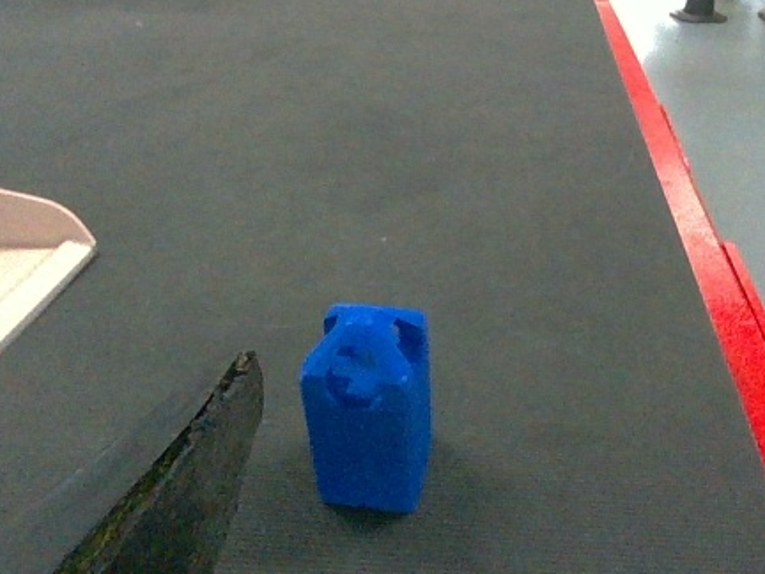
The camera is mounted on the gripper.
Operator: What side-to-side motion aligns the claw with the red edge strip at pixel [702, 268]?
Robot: 14.1 cm to the right
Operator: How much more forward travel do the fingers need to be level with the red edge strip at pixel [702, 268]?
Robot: around 33.2 cm
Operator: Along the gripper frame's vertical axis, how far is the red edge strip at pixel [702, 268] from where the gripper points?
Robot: 22.6 cm down
